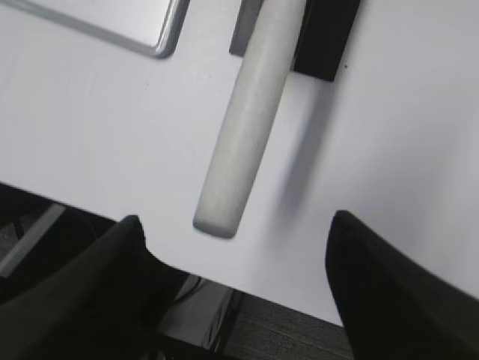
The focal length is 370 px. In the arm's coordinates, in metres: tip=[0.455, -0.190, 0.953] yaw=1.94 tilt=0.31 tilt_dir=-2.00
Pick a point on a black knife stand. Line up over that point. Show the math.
Black knife stand: pixel (325, 37)
Spot straight below the gripper: (251, 214)
Gap right in the image ≈ 0.030 m
Gap up in the image ≈ 0.085 m
Image right, in the arm's axes = (cos(yaw), sin(yaw)) = (cos(1.94), sin(1.94)) = (-0.361, 0.933)
Image up, in the arm's axes = (-sin(yaw), cos(yaw)) = (-0.933, -0.361)
Move = gap right × image right + gap up × image up = 0.030 × (-0.361, 0.933) + 0.085 × (-0.933, -0.361) = (-0.090, -0.003) m
Target = tip + move = (0.455, -0.190) + (-0.090, -0.003) = (0.365, -0.193) m
Length of the move = √((-0.090)² + (-0.003)²) = 0.090 m
Already lined up (within 0.02 m)? 0.090 ≥ 0.02, so no
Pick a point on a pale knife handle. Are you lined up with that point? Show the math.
Pale knife handle: pixel (251, 120)
Spot straight below the gripper: (251, 214)
Gap right in the image ≈ 0.002 m
Gap up in the image ≈ 0.039 m
Image right, in the arm's axes = (cos(yaw), sin(yaw)) = (cos(1.94), sin(1.94)) = (-0.361, 0.933)
Image up, in the arm's axes = (-sin(yaw), cos(yaw)) = (-0.933, -0.361)
Move = gap right × image right + gap up × image up = 0.002 × (-0.361, 0.933) + 0.039 × (-0.933, -0.361) = (-0.037, -0.012) m
Target = tip + move = (0.455, -0.190) + (-0.037, -0.012) = (0.418, -0.202) m
Length of the move = √((-0.037)² + (-0.012)²) = 0.039 m
Lined up (within 0.02 m)? 0.039 ≥ 0.02, so no
